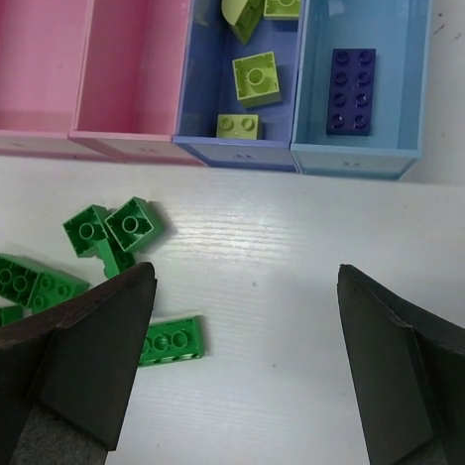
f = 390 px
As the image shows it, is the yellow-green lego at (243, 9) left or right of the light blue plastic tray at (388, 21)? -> left
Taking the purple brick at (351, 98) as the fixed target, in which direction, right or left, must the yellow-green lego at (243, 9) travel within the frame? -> right
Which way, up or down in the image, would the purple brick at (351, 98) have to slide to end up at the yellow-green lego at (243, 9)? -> up
